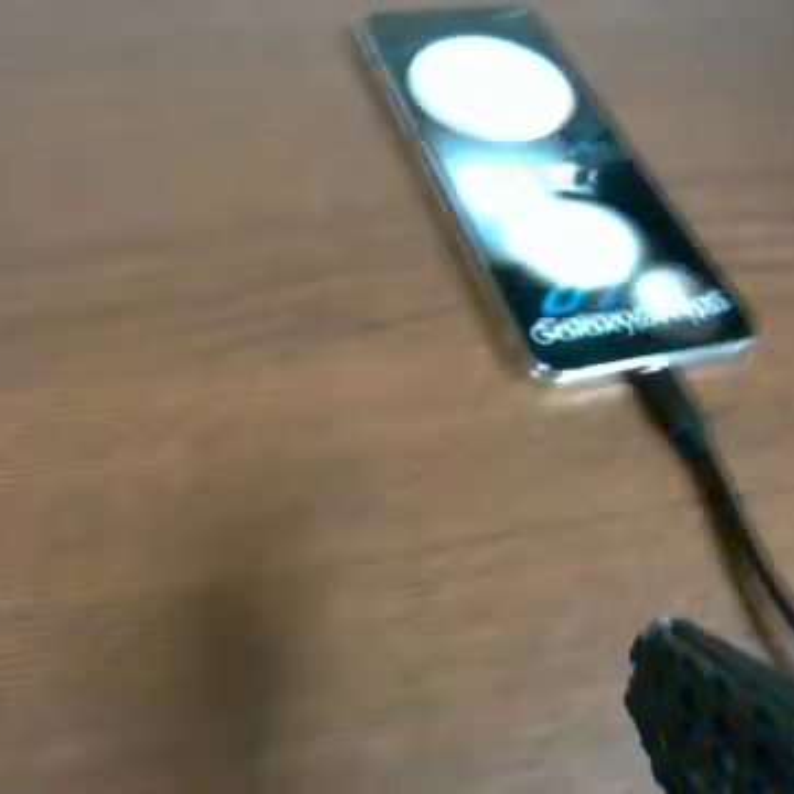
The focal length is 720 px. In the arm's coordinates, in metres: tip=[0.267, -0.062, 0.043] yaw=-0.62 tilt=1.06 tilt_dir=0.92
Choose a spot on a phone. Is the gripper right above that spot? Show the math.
Phone: pixel (612, 298)
Where the gripper would land: (293, 725)
Gap right in the picture ~ 0.087 m
Gap up in the picture ~ 0.112 m
Picture right, in the arm's axes = (cos(yaw), sin(yaw)) = (cos(-0.62), sin(-0.62)) = (0.814, -0.581)
Picture up, in the arm's axes = (-sin(yaw), cos(yaw)) = (0.581, 0.814)
Move = gap right * picture right + gap up * picture up = 0.087 * (0.814, -0.581) + 0.112 * (0.581, 0.814) = (0.136, 0.041) m
New position = tip + move = (0.267, -0.062) + (0.136, 0.041) = (0.403, -0.021) m
Length of the move = sqrt(0.136**2 + 0.041**2) = 0.142 m
Lined up (within 0.02 m)? 0.142 >= 0.02, so no
